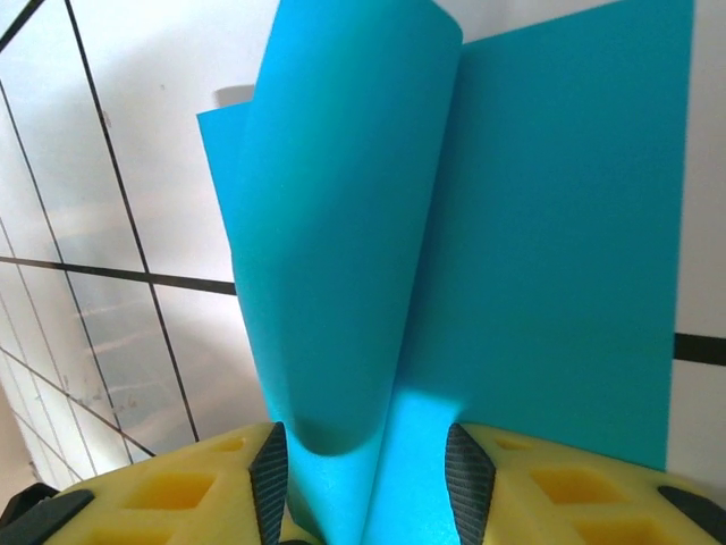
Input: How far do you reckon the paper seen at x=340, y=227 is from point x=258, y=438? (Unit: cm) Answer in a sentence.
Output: The real-world distance between the paper seen at x=340, y=227 and point x=258, y=438 is approximately 4.3 centimeters.
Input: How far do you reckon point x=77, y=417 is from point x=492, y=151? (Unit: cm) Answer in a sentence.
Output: The real-world distance between point x=77, y=417 and point x=492, y=151 is approximately 35.9 centimeters.
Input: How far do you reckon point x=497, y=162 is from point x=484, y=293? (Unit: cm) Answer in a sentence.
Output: The real-world distance between point x=497, y=162 and point x=484, y=293 is approximately 2.2 centimeters.
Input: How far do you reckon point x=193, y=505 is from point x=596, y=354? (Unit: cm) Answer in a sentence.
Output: The real-world distance between point x=193, y=505 and point x=596, y=354 is approximately 6.8 centimeters.
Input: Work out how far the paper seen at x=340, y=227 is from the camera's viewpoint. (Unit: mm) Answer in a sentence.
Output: In camera coordinates, the paper seen at x=340, y=227 has a depth of 63 millimeters.
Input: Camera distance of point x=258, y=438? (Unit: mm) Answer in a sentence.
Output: The camera sees point x=258, y=438 at a depth of 80 millimeters.
